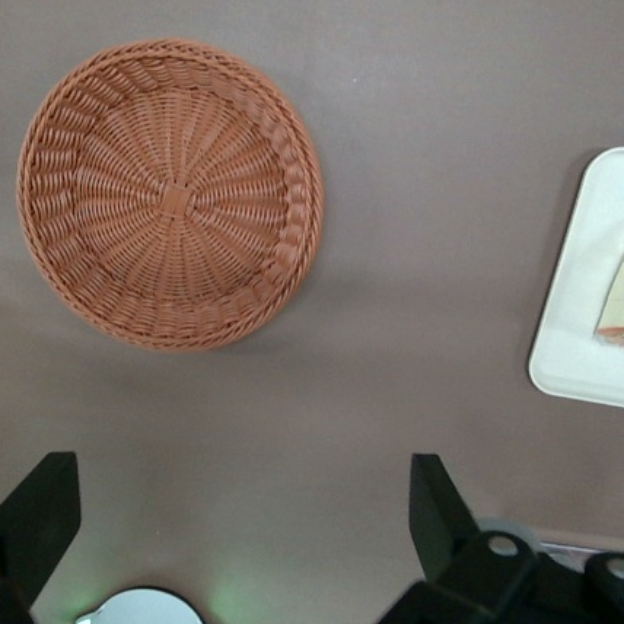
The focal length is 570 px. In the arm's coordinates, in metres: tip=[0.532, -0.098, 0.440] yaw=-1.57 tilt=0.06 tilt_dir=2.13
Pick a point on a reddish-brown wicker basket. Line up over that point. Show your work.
Reddish-brown wicker basket: pixel (172, 193)
Where the gripper would land: (294, 257)
Gap right in the image: about -0.125 m
Gap up in the image: about 0.061 m
Image right, in the arm's axes = (cos(yaw), sin(yaw)) = (cos(-1.57), sin(-1.57)) = (0.001, -1.000)
Image up, in the arm's axes = (-sin(yaw), cos(yaw)) = (1.000, 0.001)
Move = gap right * image right + gap up * image up = -0.125 * (0.001, -1.000) + 0.061 * (1.000, 0.001) = (0.061, 0.125) m
Target = tip + move = (0.532, -0.098) + (0.061, 0.125) = (0.593, 0.027) m
Length of the move = sqrt(0.061^2 + 0.125^2) = 0.139 m
Already lined up (within 0.02 m)? 0.139 >= 0.02, so no
